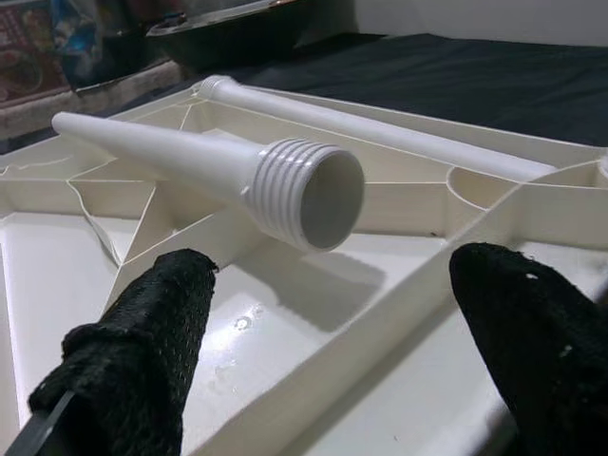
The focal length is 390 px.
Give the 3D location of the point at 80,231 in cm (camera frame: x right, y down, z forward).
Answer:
(-16.2, 0.2, 27.0)

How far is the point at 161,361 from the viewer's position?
63 mm

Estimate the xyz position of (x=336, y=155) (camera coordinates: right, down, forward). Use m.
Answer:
(0.012, -0.031, 0.160)

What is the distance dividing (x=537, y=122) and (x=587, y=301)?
0.275m

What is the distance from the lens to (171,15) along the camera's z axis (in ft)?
3.200

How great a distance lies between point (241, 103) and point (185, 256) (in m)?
0.335

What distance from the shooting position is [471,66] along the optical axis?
45.2 cm

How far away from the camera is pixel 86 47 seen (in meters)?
0.871

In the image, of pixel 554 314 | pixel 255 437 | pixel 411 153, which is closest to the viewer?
pixel 554 314

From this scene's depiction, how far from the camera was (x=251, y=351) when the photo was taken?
158mm

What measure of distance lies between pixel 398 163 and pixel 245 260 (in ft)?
0.371

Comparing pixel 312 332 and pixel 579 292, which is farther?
pixel 312 332

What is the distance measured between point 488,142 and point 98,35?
972 mm

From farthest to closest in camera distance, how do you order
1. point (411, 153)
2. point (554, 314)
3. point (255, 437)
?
point (411, 153) > point (255, 437) > point (554, 314)

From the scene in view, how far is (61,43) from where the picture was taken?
33.63 inches

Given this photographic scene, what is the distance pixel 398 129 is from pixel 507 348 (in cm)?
19.3

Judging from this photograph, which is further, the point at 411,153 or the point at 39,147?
the point at 39,147

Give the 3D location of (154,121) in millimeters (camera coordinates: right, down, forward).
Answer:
(-167, -117, 415)

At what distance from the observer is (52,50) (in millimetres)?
858

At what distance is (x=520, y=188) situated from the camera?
16.0 centimetres

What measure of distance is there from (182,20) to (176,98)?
0.552 m

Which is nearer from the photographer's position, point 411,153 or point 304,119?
point 411,153

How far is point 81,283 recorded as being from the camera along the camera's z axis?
0.724 feet
